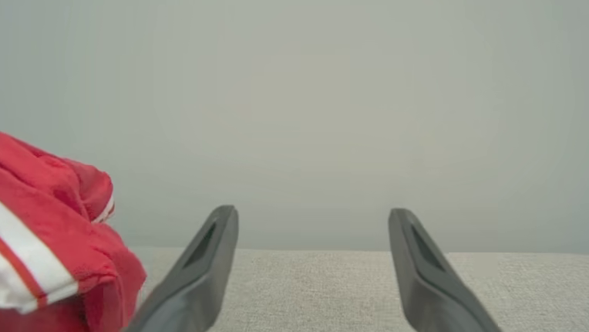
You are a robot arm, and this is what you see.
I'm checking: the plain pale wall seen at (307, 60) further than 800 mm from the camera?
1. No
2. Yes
1
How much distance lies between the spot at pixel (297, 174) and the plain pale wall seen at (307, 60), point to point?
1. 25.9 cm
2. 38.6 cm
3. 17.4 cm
3
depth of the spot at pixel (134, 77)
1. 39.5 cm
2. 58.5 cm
2
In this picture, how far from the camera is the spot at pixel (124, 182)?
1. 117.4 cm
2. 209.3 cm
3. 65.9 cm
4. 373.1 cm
3
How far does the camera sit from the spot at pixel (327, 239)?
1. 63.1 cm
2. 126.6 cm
1
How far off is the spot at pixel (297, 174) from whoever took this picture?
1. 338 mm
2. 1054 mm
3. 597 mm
3
